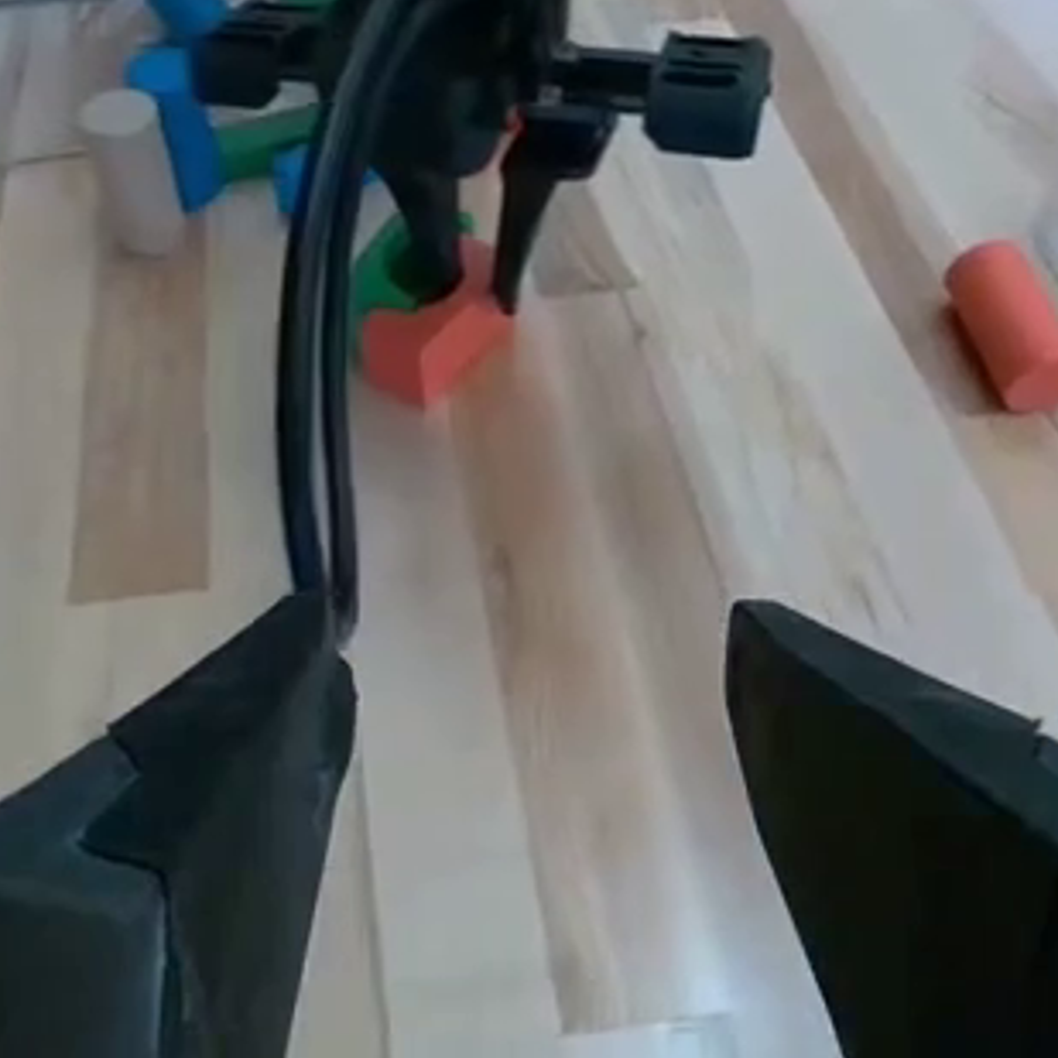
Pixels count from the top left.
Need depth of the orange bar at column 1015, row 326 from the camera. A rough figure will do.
Roughly 15 inches.
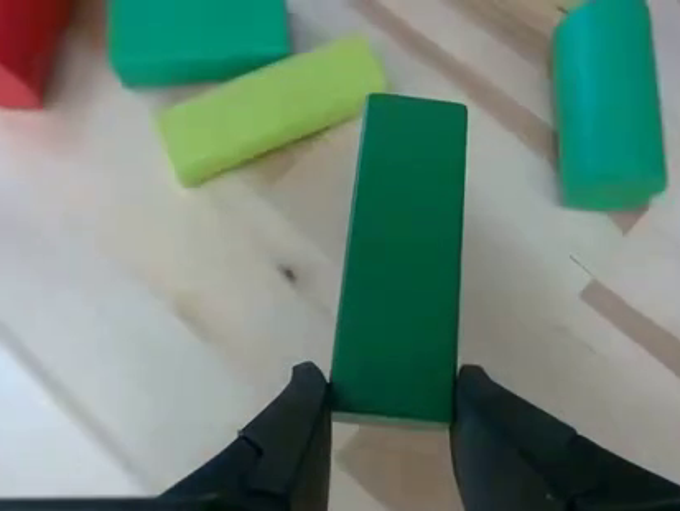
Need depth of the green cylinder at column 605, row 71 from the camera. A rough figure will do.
Roughly 6 inches.
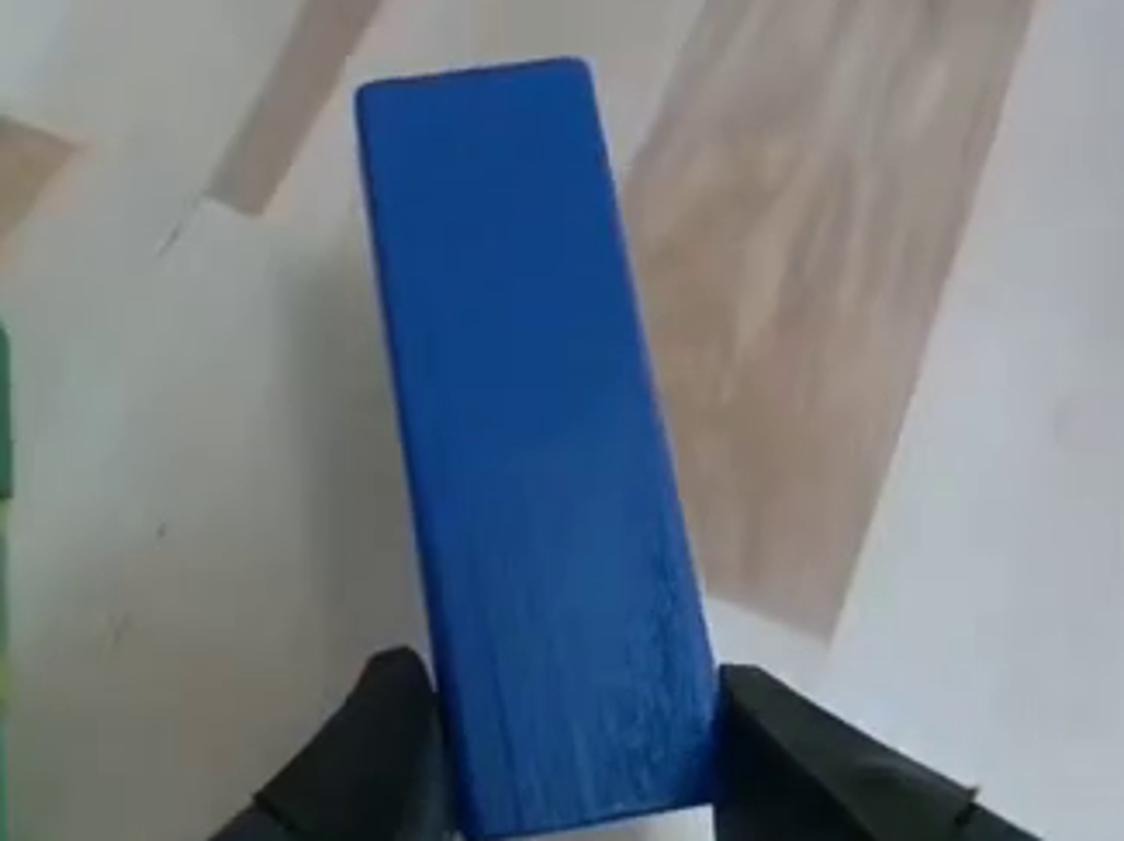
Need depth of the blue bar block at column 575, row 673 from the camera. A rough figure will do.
Roughly 4 inches.
